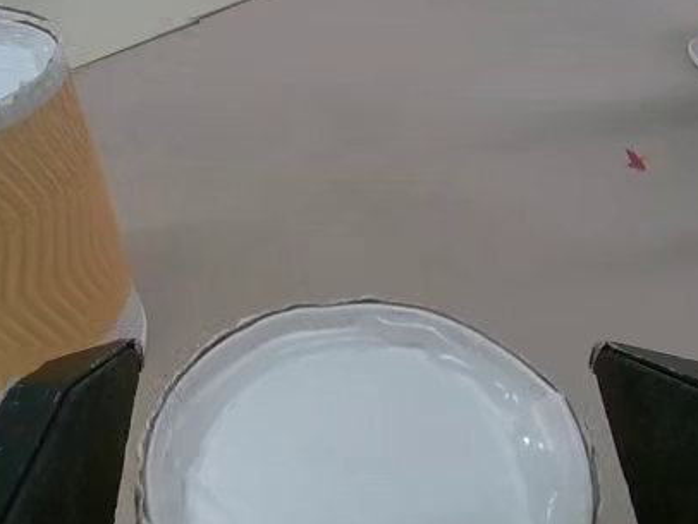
With the spot at <210, 373> set to zero depth, the spot at <463, 110> sits at 22.7 cm.
The segment joining the spot at <463, 110> and the spot at <404, 179> has a length of 6.2 cm.
Comparing how far the spot at <31, 164> and the spot at <193, 164> are from the camera, the farther is the spot at <193, 164>.
Between the spot at <404, 179> and the spot at <329, 406>, the greater distance from the camera belongs to the spot at <404, 179>.
Measured point to point, the spot at <277, 438> and the spot at <329, 406> are 0.9 cm apart.
From where the picture was taken, the spot at <277, 438> is about 7.6 cm away.
